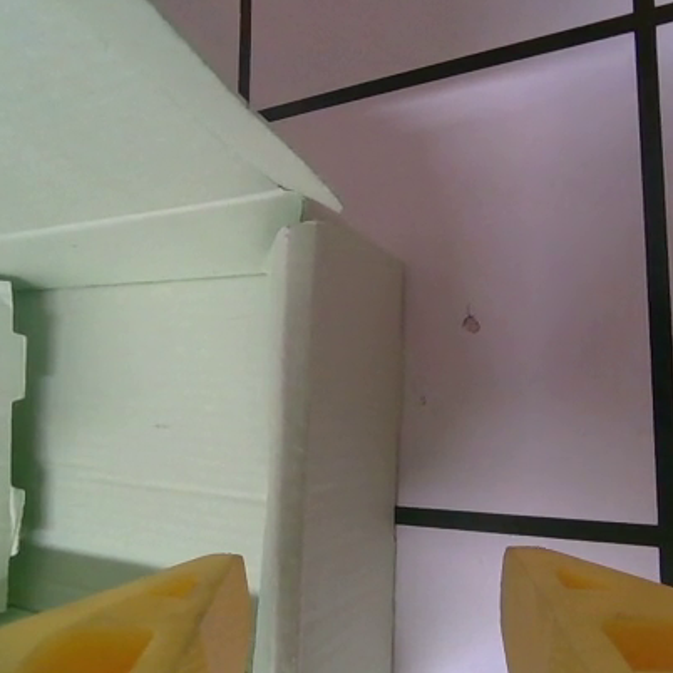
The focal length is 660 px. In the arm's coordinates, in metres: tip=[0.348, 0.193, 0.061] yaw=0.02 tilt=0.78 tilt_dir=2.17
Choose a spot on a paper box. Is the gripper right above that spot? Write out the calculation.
Paper box: at (111, 258)
Where the gripper would land: (488, 541)
Gap right in the picture ≈ -0.086 m
Gap up in the picture ≈ 0.069 m
Picture right, in the arm's axes = (cos(yaw), sin(yaw)) = (cos(0.02), sin(0.02)) = (1.000, 0.020)
Picture up, in the arm's axes = (-sin(yaw), cos(yaw)) = (-0.020, 1.000)
Move = gap right × picture right + gap up × picture up = -0.086 × (1.000, 0.020) + 0.069 × (-0.020, 1.000) = (-0.087, 0.067) m
Target = tip + move = (0.348, 0.193) + (-0.087, 0.067) = (0.261, 0.260) m
Distance to move = √((-0.087)² + 0.067²) = 0.110 m
Lined up (within 0.02 m)? 0.110 ≥ 0.02, so no
